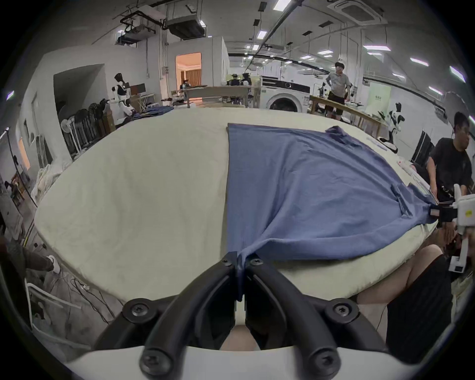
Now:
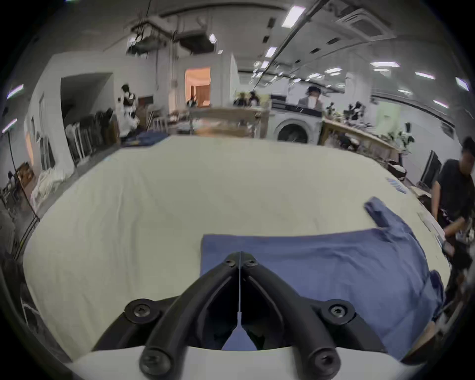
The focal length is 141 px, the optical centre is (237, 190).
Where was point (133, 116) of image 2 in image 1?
[127, 104]
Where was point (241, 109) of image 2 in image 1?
[234, 87]
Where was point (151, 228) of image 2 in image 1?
[182, 142]
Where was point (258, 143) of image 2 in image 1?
[252, 109]
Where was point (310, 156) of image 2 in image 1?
[295, 117]
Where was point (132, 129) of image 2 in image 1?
[127, 116]
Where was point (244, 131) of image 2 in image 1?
[238, 106]
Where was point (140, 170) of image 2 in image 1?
[159, 125]
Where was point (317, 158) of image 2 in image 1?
[301, 118]
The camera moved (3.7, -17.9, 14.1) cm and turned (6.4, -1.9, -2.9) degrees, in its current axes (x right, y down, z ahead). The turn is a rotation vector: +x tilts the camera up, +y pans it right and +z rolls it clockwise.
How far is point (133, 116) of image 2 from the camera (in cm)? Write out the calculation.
Match in image 1: (127, 104)
Lens distortion: too large to triangulate
Estimated depth ≈ 249.8 cm
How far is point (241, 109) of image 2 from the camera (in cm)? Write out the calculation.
Match in image 1: (234, 87)
Lens distortion: too large to triangulate
Estimated depth ≈ 125.8 cm
